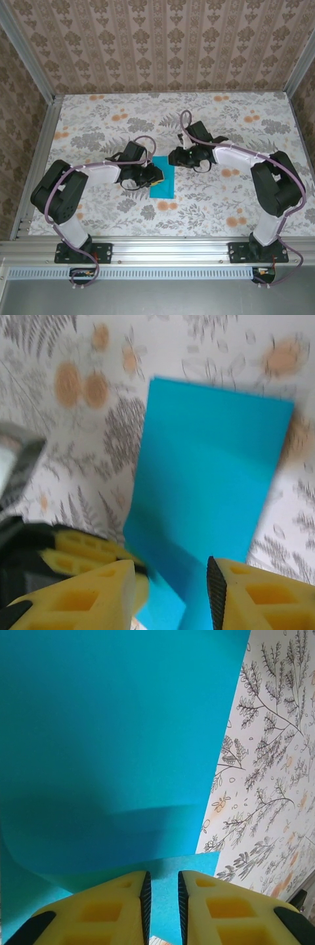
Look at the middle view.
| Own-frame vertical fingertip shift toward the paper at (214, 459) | up |
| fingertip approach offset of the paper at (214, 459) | 3 inches |
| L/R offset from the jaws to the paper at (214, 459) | right by 1 inch |
